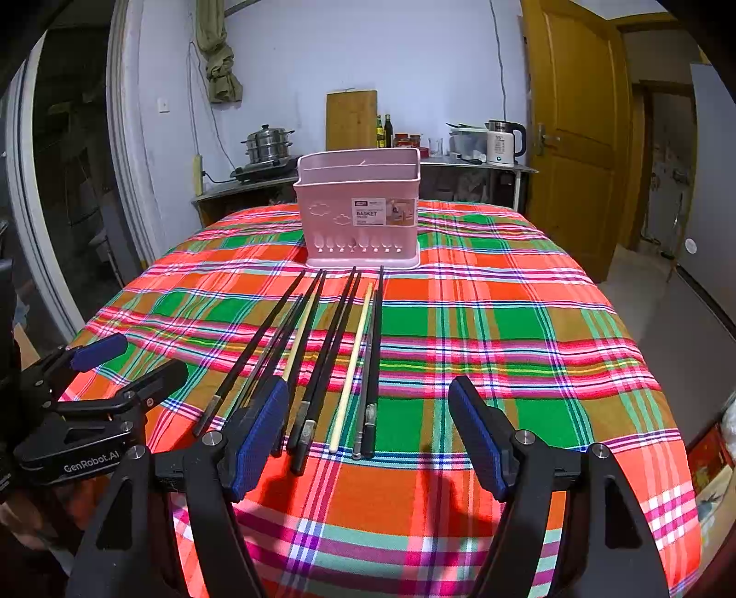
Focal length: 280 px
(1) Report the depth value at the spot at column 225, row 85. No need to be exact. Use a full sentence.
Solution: The spot at column 225, row 85 has a depth from the camera of 119 centimeters.
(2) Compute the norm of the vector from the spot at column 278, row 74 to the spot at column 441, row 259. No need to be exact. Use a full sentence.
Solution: The Euclidean distance from the spot at column 278, row 74 to the spot at column 441, row 259 measures 180 centimeters.
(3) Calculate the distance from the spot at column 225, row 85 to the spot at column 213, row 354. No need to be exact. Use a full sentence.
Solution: From the spot at column 225, row 85 to the spot at column 213, row 354 it is 188 centimeters.
